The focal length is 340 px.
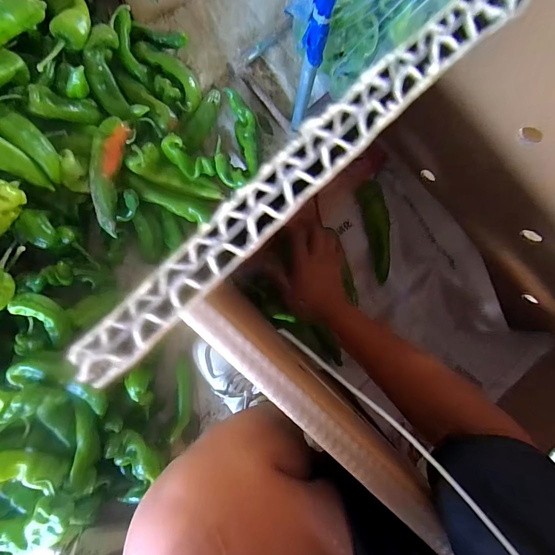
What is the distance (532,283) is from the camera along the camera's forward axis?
0.532 m

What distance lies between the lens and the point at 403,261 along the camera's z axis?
0.622 m

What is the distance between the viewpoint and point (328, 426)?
243 millimetres

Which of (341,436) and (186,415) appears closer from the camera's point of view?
(341,436)

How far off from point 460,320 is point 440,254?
0.126 metres

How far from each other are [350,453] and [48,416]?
489 mm

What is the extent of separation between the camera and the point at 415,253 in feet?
2.035

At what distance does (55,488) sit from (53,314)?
259 mm

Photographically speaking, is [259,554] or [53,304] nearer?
[259,554]

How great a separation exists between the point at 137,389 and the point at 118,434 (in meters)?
0.083

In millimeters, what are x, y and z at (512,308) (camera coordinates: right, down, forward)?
(405, 54, 592)

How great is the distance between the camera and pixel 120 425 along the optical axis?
0.552 metres

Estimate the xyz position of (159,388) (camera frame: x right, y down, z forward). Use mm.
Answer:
(-221, 208, 644)

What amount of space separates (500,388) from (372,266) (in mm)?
327

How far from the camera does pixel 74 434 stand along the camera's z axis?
1.765 ft

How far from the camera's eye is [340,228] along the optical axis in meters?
0.609

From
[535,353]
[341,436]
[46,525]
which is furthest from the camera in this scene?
[535,353]

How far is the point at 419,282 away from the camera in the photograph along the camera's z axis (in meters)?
0.633

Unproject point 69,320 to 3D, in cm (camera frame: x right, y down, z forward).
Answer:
(-32.2, 6.6, 53.3)

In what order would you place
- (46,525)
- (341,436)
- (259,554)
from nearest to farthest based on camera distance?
(259,554) < (341,436) < (46,525)

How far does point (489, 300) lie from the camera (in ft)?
1.844

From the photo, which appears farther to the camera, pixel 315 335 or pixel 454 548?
pixel 315 335

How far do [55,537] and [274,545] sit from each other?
449 millimetres
